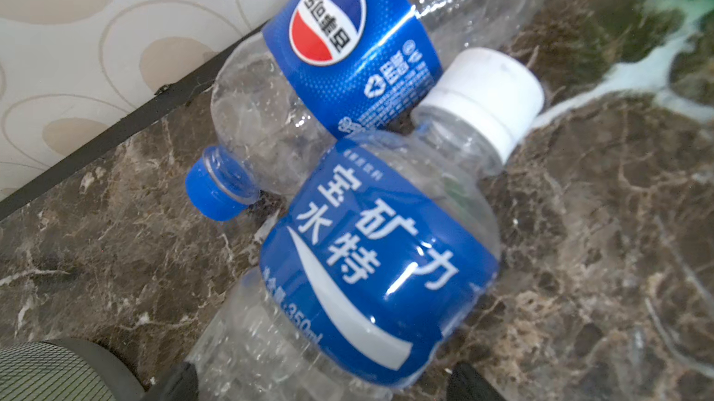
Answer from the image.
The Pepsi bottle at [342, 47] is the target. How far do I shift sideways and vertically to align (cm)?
right 0.8, up 8.5
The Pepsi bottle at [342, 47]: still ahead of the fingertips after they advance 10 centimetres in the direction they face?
no
